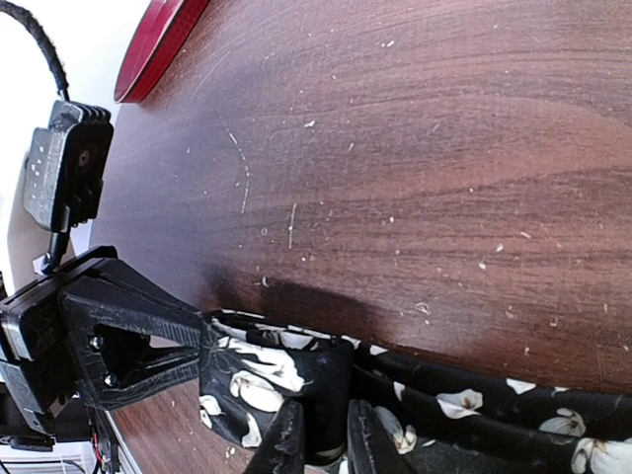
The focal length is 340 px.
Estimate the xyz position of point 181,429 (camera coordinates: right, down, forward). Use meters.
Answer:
(-0.090, 0.125, 0.179)

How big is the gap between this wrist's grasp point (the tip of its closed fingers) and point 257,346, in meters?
0.030

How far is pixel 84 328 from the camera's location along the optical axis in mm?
115

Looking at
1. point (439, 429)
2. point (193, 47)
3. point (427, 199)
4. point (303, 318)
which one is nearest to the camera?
point (439, 429)

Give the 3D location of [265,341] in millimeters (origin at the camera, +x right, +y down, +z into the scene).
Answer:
(-17, 32, 99)

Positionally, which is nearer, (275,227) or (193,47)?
(275,227)

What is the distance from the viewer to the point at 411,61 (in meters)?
0.108

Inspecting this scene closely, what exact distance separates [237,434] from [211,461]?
0.284ft

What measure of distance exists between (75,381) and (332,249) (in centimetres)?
13.8

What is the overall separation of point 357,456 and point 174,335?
0.094 meters

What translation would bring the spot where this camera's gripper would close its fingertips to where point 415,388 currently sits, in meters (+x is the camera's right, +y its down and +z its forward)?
(0.025, -0.012, -0.007)

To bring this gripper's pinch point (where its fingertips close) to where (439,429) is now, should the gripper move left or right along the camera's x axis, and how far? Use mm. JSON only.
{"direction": "right", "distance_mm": 30}

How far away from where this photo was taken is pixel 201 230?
7.32 inches

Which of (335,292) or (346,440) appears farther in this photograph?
(335,292)

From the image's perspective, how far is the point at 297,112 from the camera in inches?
5.70

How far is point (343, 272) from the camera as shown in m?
0.115

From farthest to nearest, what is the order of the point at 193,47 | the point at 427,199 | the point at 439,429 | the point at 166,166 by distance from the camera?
the point at 193,47
the point at 166,166
the point at 427,199
the point at 439,429

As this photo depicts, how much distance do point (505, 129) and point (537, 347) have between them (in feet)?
0.197

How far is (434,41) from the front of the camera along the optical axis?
4.01 inches

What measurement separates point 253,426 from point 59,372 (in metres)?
0.096

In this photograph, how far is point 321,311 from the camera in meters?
0.118

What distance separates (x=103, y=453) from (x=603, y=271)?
1.572ft

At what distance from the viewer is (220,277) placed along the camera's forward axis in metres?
0.165

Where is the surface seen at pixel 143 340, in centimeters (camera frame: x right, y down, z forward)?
(-9.1, 5.4, 15.1)

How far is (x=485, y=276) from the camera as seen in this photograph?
0.270 ft

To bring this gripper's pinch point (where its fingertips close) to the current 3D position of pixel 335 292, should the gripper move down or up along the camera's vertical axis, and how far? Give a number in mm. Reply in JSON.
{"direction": "up", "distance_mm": 35}

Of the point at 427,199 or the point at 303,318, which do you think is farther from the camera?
the point at 303,318
